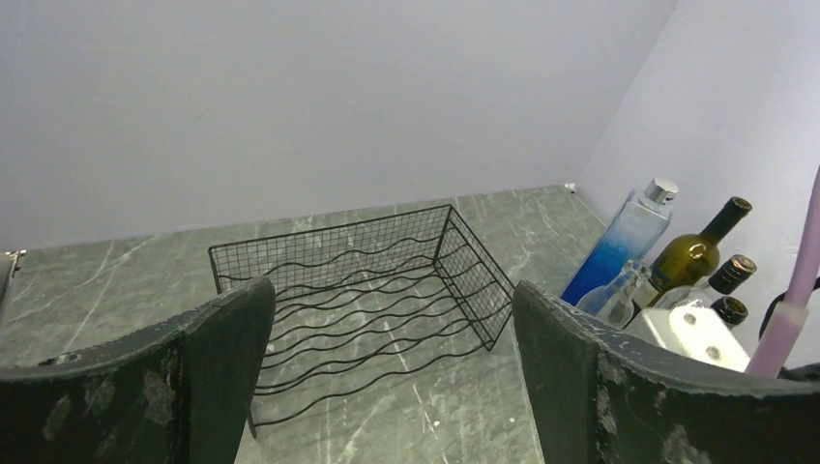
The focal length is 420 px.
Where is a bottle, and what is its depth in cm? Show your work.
Position in the image: (639, 224)
Edge pixels: (605, 231), (641, 256)
Size in the image = √((641 − 605)² + (256 − 231)²) = 44 px
True size ≈ 5.9 cm
Depth = focal length × true size ÷ size in the image = 420 × 5.9 ÷ 44 = 56.3 cm
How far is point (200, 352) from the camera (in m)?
0.094
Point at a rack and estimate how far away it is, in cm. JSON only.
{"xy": [394, 285], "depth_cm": 73.4}
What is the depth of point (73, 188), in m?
0.617
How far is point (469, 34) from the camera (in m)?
0.697
